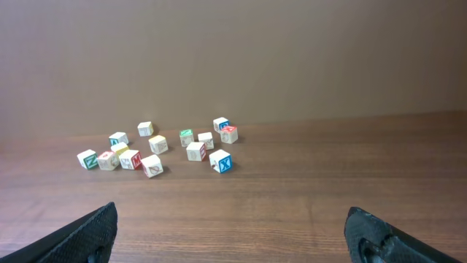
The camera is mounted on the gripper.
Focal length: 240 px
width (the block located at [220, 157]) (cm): 4.3
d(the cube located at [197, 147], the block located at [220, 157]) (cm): 7.2
